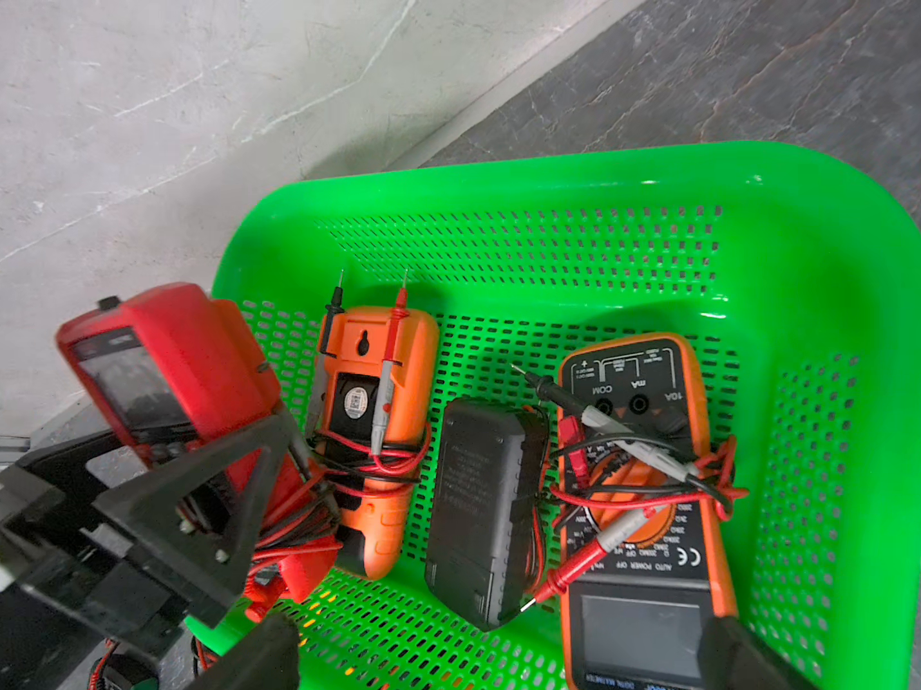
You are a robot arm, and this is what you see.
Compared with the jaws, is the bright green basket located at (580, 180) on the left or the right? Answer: Right.
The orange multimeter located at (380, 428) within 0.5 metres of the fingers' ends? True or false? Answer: True.
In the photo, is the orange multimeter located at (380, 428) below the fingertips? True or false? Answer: False.
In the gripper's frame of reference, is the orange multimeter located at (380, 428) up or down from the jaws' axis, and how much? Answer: Down by 5.7 centimetres.
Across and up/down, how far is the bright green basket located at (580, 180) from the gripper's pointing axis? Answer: Right by 3.0 centimetres, up by 7.8 centimetres.
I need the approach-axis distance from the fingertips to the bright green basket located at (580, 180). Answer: Roughly 14.6 centimetres.
